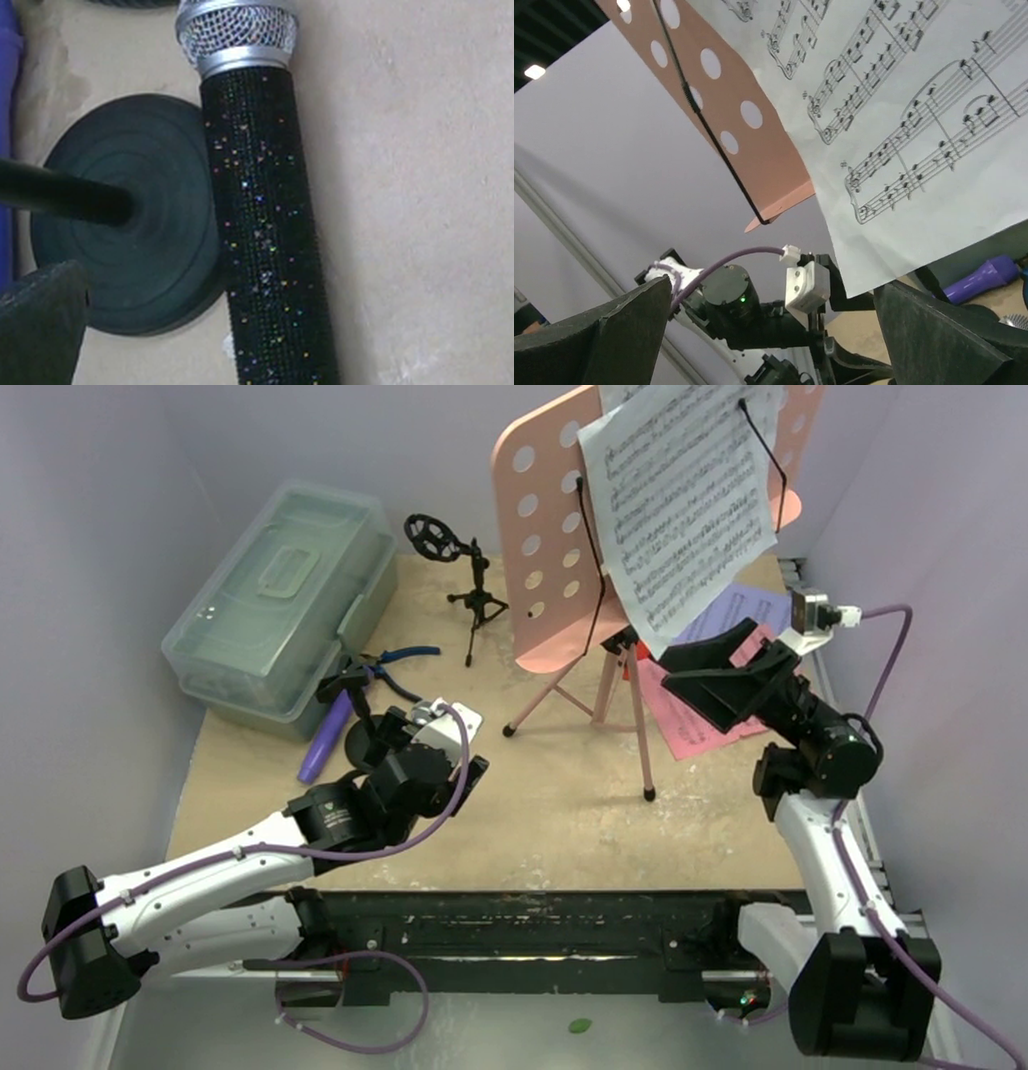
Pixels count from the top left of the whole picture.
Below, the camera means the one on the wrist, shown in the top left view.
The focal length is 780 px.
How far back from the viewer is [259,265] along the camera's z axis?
297 mm

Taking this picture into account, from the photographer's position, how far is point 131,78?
38.1 cm

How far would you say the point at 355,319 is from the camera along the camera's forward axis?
315 mm

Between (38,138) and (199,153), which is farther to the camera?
(38,138)

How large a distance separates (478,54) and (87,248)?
0.19m

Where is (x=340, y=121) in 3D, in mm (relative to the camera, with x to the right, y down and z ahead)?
(37, -31, 331)

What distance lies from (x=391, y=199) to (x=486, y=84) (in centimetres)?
6.1

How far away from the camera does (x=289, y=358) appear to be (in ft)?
0.95

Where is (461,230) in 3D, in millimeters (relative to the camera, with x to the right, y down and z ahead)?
(82, 15, 302)

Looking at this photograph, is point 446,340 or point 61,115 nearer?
point 446,340

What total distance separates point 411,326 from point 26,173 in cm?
15.7

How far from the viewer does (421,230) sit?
12.15 inches

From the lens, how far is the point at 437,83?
12.38 inches

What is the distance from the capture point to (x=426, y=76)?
317 millimetres

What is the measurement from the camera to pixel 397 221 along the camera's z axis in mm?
314

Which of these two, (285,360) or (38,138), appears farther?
(38,138)

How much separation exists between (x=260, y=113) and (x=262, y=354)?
92mm
